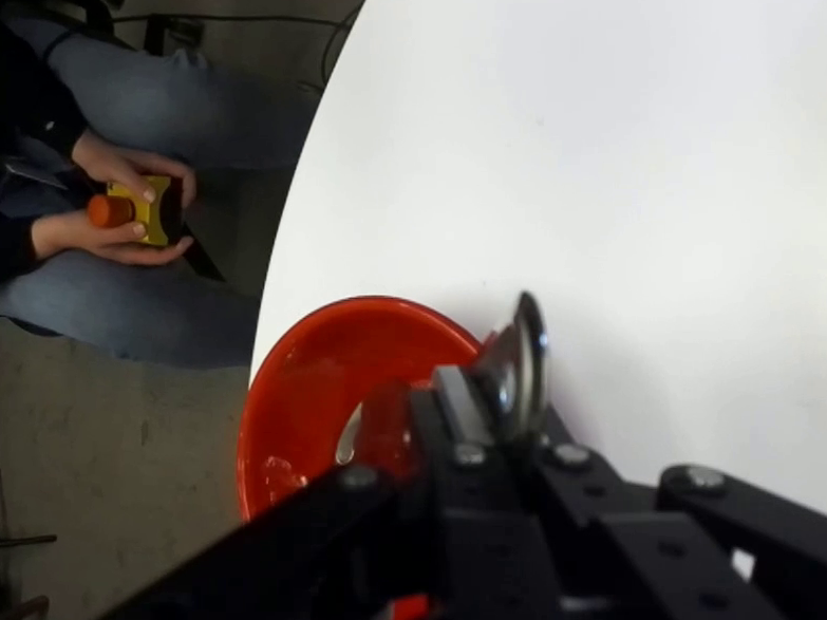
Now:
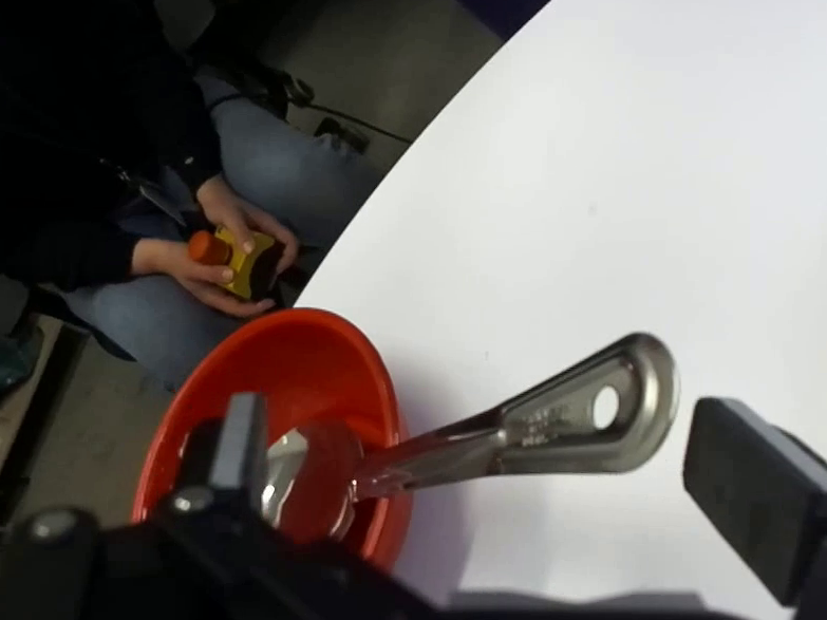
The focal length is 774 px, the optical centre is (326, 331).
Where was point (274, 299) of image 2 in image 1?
[190, 235]
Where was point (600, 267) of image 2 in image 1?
[564, 175]
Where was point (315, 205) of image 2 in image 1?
[201, 129]
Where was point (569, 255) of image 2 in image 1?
[530, 168]
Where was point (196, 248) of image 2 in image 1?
[98, 215]
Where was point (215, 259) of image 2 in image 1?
[121, 218]
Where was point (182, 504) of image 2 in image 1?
on the gripper
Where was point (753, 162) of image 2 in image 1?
[682, 39]
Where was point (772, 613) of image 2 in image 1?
[815, 449]
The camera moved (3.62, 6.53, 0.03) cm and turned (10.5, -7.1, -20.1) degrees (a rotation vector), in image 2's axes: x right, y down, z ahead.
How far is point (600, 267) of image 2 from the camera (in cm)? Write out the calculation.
Match in image 1: (564, 175)
Lens distortion: small
With the camera's turn undone = (564, 175) rotated by (-10.5, 7.1, 20.1) degrees = (685, 424)
Shift in y = 424 - 267 = 157 px
Pixels from centre = 424 - 331 = 93 px
Depth = (focal length × move down - pixels from centre × move ahead) / shift = (774 × 6.53 - 93 × 0.03) / 157 = (5054.22 - 2.79) / 157 = 5051.43 / 157 = 32.2 cm
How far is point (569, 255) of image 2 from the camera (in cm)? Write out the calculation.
Match in image 1: (530, 168)
Lens distortion: small
With the camera's turn undone = (530, 168) rotated by (-10.5, 7.1, 20.1) degrees = (652, 405)
Shift in y = 405 - 255 = 150 px
Pixels from centre = 405 - 331 = 74 px
Depth = (focal length × move down - pixels from centre × move ahead) / shift = (774 × 6.53 - 74 × 0.03) / 150 = (5054.22 - 2.22) / 150 = 5052 / 150 = 33.7 cm
